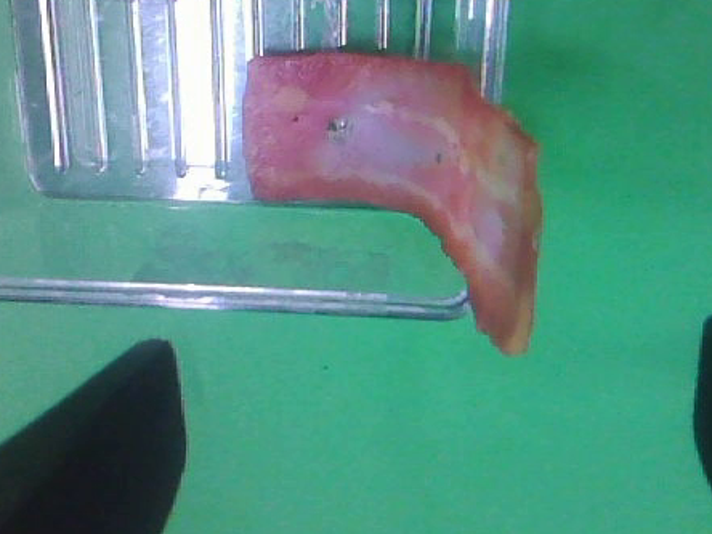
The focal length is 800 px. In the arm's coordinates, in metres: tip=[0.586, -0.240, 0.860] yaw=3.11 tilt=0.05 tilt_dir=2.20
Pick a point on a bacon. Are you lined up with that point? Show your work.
Bacon: at (395, 133)
Where the gripper would land: (407, 147)
Error right in the image: about -0.003 m
Error up in the image: about 0.003 m
Image right, in the arm's axes = (cos(yaw), sin(yaw)) = (cos(3.11), sin(3.11)) = (-1.000, 0.032)
Image up, in the arm's axes = (-sin(yaw), cos(yaw)) = (-0.032, -1.000)
Move = error right * image right + error up * image up = -0.003 * (-1.000, 0.032) + 0.003 * (-0.032, -1.000) = (0.003, -0.003) m
Goal = tip + move = (0.586, -0.240) + (0.003, -0.003) = (0.589, -0.243) m
Distance to move = sqrt(0.003^2 + (-0.003)^2) = 0.004 m
Lined up (within 0.02 m)? 0.004 < 0.02, so yes
